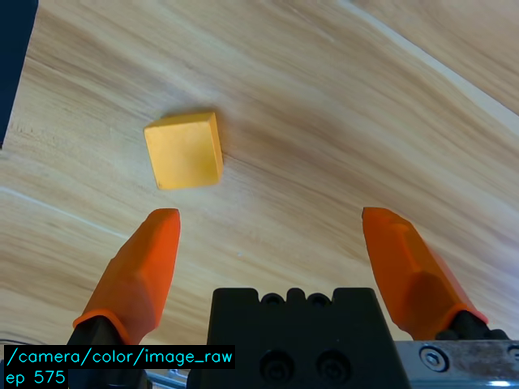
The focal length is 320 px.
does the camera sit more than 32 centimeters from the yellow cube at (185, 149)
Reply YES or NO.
NO

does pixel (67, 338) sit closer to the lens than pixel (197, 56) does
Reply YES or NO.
NO

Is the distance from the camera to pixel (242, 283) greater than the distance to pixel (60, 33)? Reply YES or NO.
YES

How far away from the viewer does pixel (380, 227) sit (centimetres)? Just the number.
13.1

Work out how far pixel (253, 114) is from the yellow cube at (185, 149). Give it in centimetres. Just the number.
5.9

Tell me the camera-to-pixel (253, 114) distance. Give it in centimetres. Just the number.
21.9

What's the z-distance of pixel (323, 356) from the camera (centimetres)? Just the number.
6.7

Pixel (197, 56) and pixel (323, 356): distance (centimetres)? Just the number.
19.3

